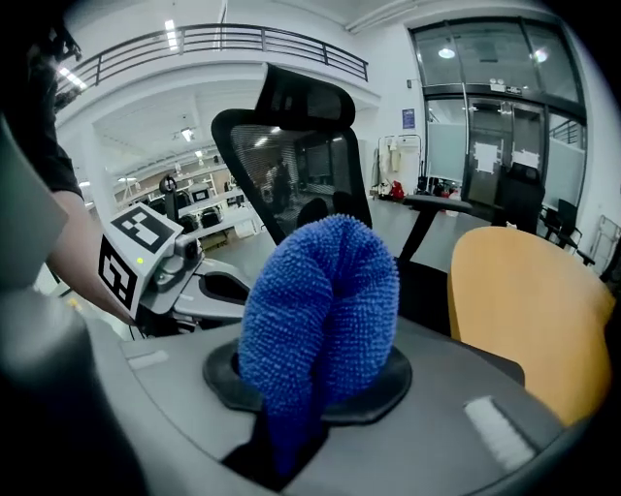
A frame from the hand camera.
Q: Is the spot at <253, 260> nearer than 1 meter to the camera or not? Write 1 for yes and 0 for no.
A: 0
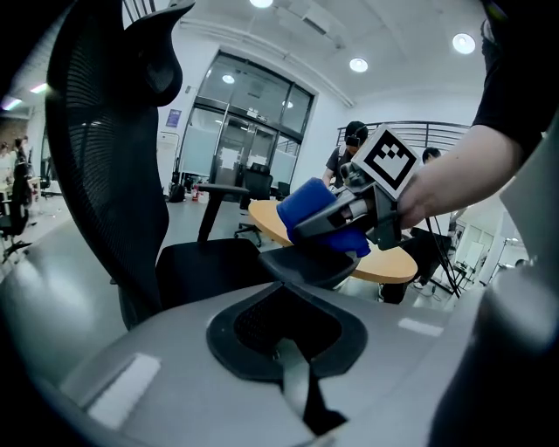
Q: Is the spot at <340, 108> nearer than 2 meters to the camera or not? Write 1 for yes and 0 for no.
A: 0
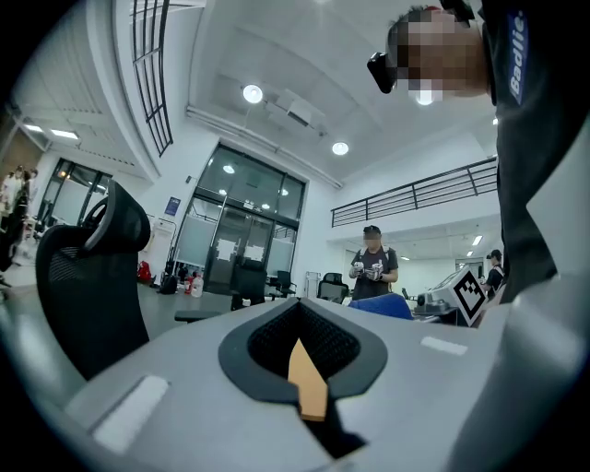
Q: Is the spot at <247, 135> nearer than 1.6 meters to the camera or not? Write 1 for yes and 0 for no.
A: 0
